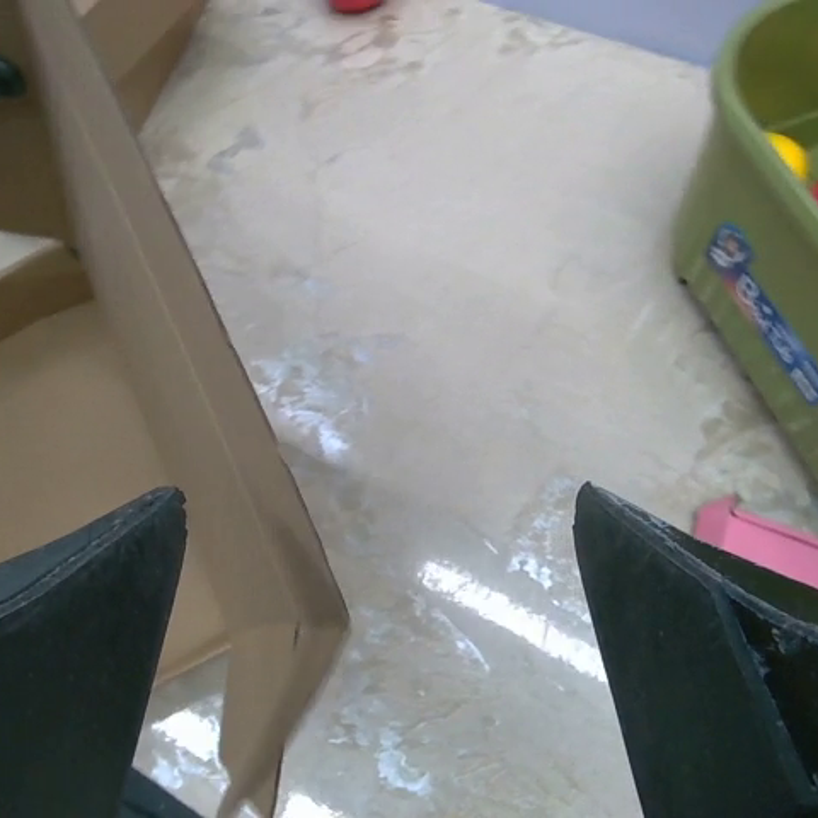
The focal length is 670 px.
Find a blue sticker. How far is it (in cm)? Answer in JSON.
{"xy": [728, 251], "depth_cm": 40.9}
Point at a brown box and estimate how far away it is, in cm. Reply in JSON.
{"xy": [72, 384], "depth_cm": 46.3}
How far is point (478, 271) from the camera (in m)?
0.523
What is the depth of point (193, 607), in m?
0.435
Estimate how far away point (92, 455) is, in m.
0.452
